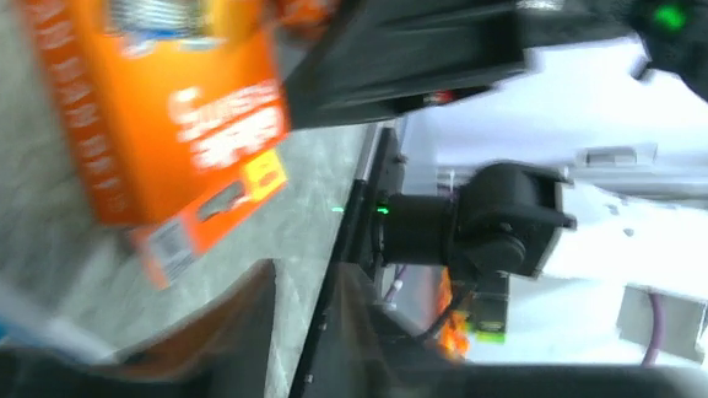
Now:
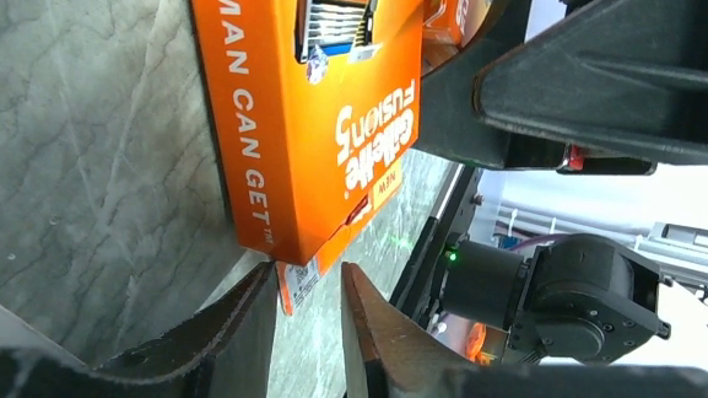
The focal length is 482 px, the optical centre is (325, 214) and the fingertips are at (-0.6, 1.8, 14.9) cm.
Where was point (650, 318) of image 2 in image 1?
[555, 215]
